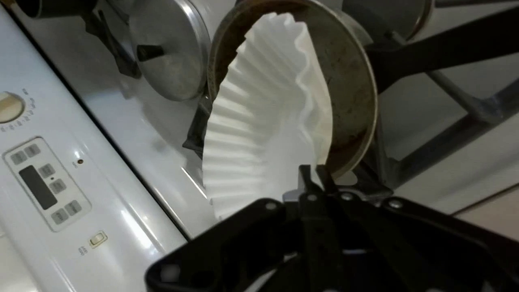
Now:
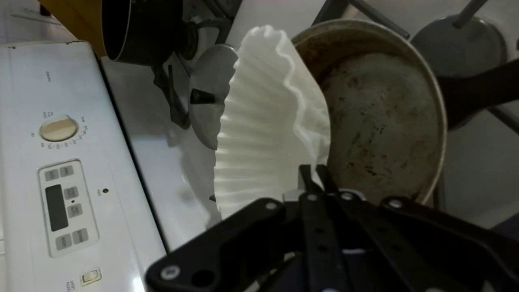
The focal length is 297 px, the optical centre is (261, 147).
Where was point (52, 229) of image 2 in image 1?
[44, 208]
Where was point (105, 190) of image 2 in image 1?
[80, 161]
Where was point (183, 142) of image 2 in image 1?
[139, 93]
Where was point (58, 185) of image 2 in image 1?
[30, 166]
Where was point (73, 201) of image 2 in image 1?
[52, 178]
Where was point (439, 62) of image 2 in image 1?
[374, 10]
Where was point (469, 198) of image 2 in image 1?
[401, 125]
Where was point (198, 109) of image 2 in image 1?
[149, 64]
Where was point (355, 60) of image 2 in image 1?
[299, 14]
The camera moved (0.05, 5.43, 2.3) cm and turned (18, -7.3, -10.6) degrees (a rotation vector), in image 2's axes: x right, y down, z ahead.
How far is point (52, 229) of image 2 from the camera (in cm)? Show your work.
Match in image 1: (44, 208)
Lens distortion: small
With the camera's turn undone = (44, 208) rotated by (-18, 7.3, 10.6) degrees = (64, 264)
Disparity in y = 264 - 229 = 35 px
Pixels from centre = 264 - 147 = 117 px
Depth = (focal length * move down - pixels from centre * move ahead) / disparity = (297 * 5.43 - 117 * 2.3) / 35 = (1612.71 - 269.1) / 35 = 1343.61 / 35 = 38.4 cm
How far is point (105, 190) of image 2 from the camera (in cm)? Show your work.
Match in image 1: (80, 161)
Lens distortion: small
With the camera's turn undone = (80, 161) rotated by (-18, 7.3, 10.6) degrees = (113, 224)
Disparity in y = 224 - 190 = 34 px
Pixels from centre = 224 - 147 = 77 px
Depth = (focal length * move down - pixels from centre * move ahead) / disparity = (297 * 5.43 - 77 * 2.3) / 34 = (1612.71 - 177.1) / 34 = 1435.61 / 34 = 42.2 cm
